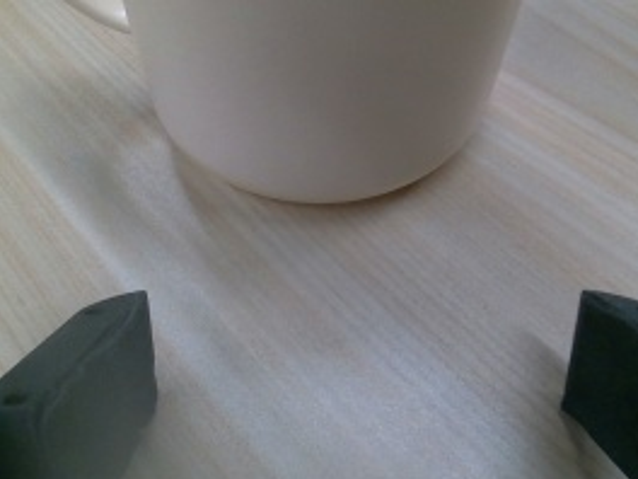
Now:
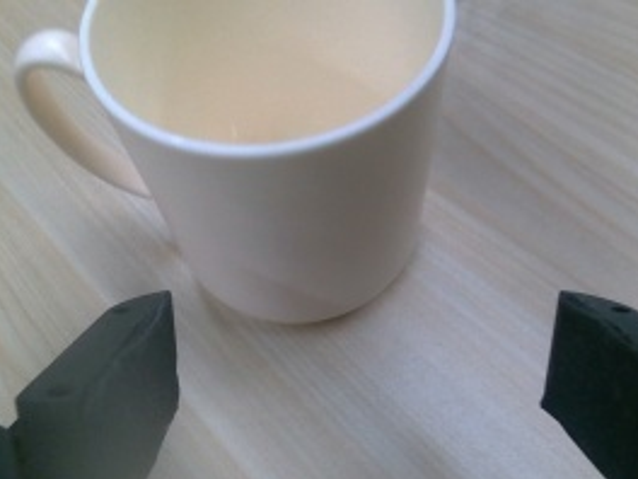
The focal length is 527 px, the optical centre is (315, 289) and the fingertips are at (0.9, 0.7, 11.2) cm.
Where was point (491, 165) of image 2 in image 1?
[573, 44]
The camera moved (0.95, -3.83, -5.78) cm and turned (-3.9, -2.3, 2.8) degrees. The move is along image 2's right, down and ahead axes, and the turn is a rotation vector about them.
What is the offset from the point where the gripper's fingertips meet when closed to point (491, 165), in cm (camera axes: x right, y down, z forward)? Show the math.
In image 1: (573, 44)
Lens distortion: small
Without the rotation = (573, 44) rotated by (3.9, 2.3, -2.8) degrees = (596, -21)
Shift in y = -21 - 165 = -186 px
Pixels from centre = -21 - 289 = -310 px
Depth = (focal length · move down - pixels from centre · move ahead) / shift = (527 · (-3.83) - (-310) · (-5.78)) / (-186) = (-2018.41 - 1791.8) / (-186) = -3810.21 / (-186) = 20.5 cm
Right of the camera = (x - centre x) · depth / focal length = (491 - 315) · 20.5 / 527 = 6.8 cm
Down from the camera = (y - centre y) · depth / focal length = (165 - 289) · 20.5 / 527 = -4.8 cm
From the fingertips = (right, down, depth) - fingertips = (6.8, -4.8, 20.5) - (0.9, 0.7, 11.2) = (5.9, -5.5, 9.3) cm
Would the fingertips close on that exact spot? no
